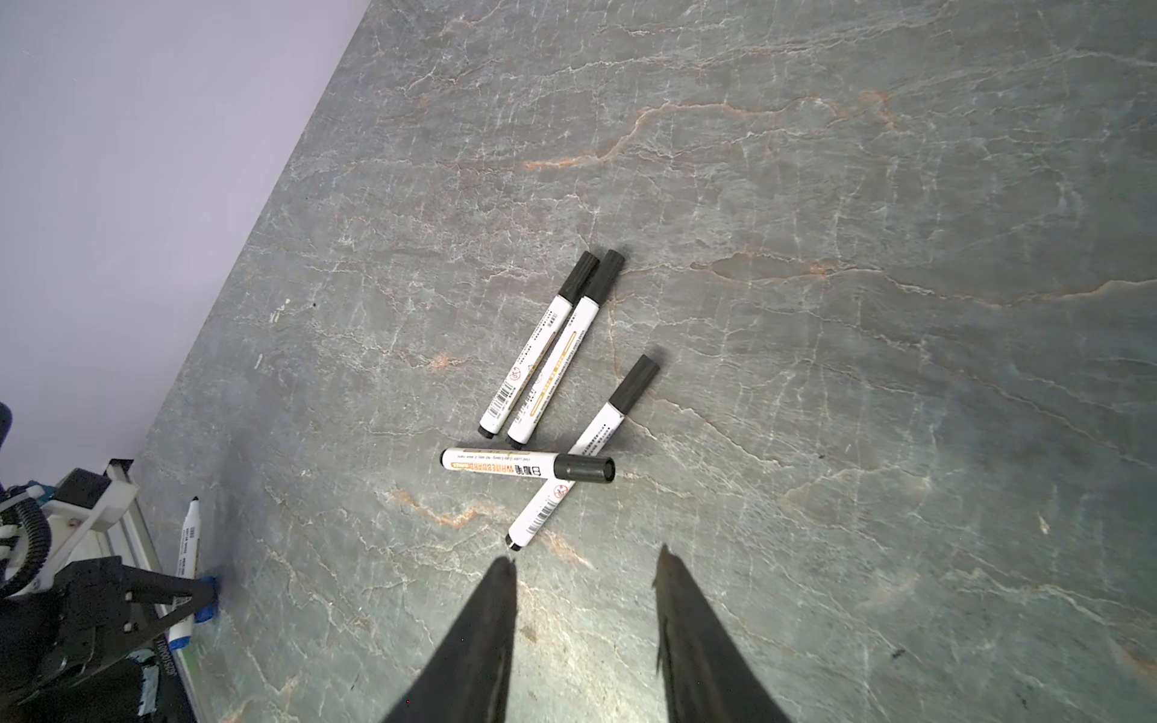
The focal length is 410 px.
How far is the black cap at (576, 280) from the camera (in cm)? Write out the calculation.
True span ≈ 3.4 cm
Edges: (565, 299), (593, 254)
Apparent span = √((593 − 565)² + (299 − 254)²) = 53 px
Distance from the camera = focal length × true span / apparent span = 410 × 3.4 / 53 = 26.3 cm
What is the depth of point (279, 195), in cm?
52.3
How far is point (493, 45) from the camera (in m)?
0.398
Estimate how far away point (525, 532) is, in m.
0.244
